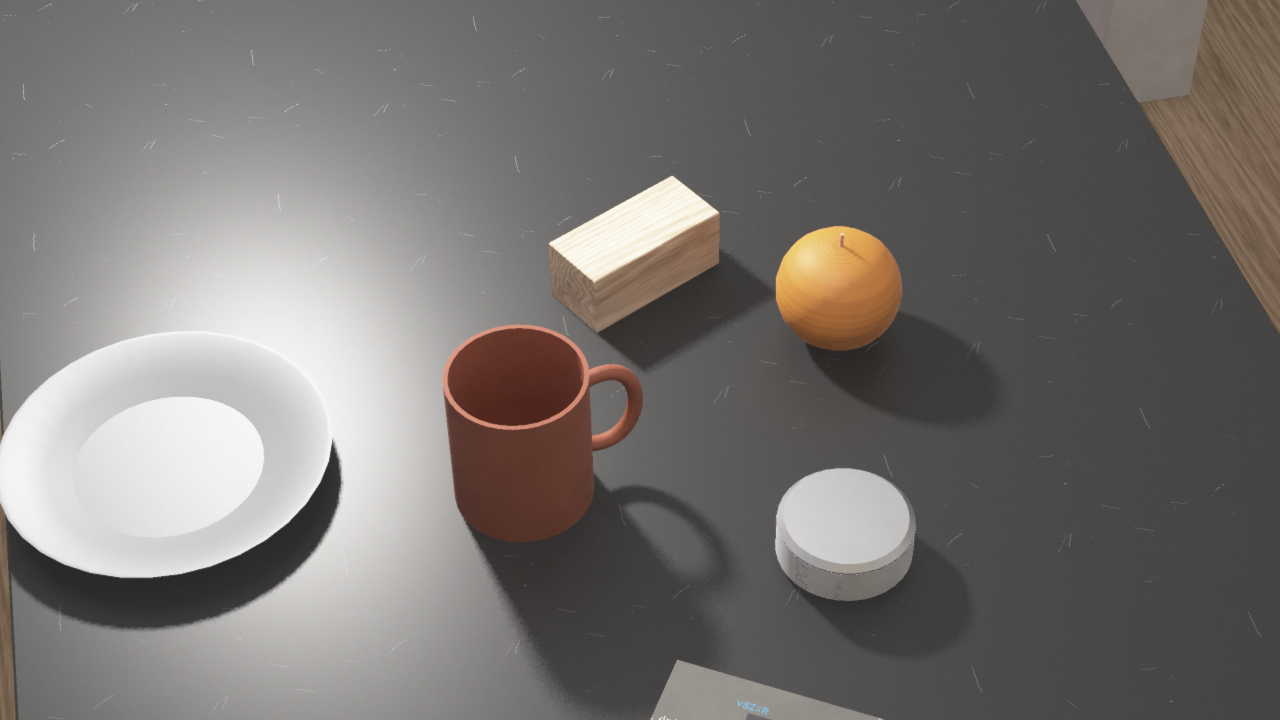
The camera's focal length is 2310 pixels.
the plate at x=164, y=454 camera depth:
4.9 feet
depth reading for the block at x=634, y=253:
5.1 feet
the mug at x=530, y=460 distance from lens:
4.6 feet
distance between the plate at x=164, y=454 and the can at x=845, y=534:
1.5 feet
Distance (the mug at x=530, y=460, the block at x=634, y=253):
0.7 feet
